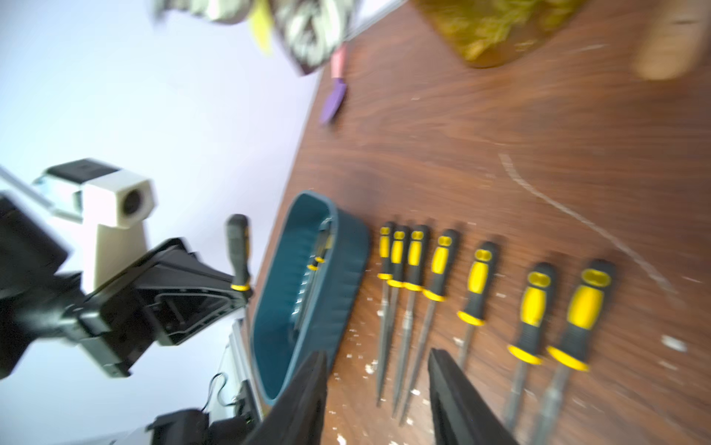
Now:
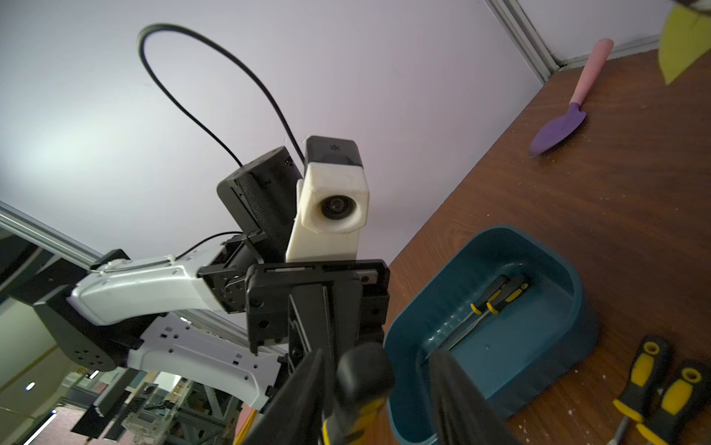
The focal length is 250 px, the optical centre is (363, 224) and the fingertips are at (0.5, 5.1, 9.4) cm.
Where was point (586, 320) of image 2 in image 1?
[355, 232]
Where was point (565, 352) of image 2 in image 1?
[348, 261]
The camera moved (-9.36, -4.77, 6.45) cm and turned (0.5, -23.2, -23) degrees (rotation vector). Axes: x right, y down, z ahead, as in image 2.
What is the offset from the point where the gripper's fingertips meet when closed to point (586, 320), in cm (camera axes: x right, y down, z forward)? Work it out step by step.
In image 1: (355, 232)
Lens distortion: small
With the camera's turn undone = (355, 232) rotated by (-0.5, 23.2, 23) degrees = (455, 252)
Disparity in x = 455 - 586 = -131 px
Pixels from centre = 455 - 363 = 92 px
Depth = (focal length * move right - pixels from centre * move ahead) / disparity = (250 * (-9.36) - 92 * 6.45) / (-131) = (-2340 - 593.4) / (-131) = -2933.4 / (-131) = 22.4 cm
Right of the camera: about 20.0 cm
Down from the camera: about 8.1 cm
Offset = (right, down, depth) - fingertips = (20.0, 8.1, 22.4) - (0.5, 5.1, 9.4) = (19.5, 3.0, 13.0) cm
If I closed now, would that point be between the fingertips? no
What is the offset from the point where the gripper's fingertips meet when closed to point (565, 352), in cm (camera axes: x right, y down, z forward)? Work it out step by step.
In image 1: (348, 261)
Lens distortion: small
With the camera's turn undone = (348, 261) rotated by (-0.5, 23.2, 23) degrees = (435, 277)
Disparity in x = 435 - 565 = -130 px
Pixels from centre = 435 - 363 = 72 px
Depth = (focal length * move right - pixels from centre * move ahead) / disparity = (250 * (-9.36) - 72 * 6.45) / (-130) = (-2340 - 464.4) / (-130) = -2804.4 / (-130) = 21.6 cm
Right of the camera: about 17.5 cm
Down from the camera: about 10.4 cm
Offset = (right, down, depth) - fingertips = (17.5, 10.4, 21.6) - (0.5, 5.1, 9.4) = (17.0, 5.3, 12.2) cm
If I closed now, would that point be between the fingertips? no
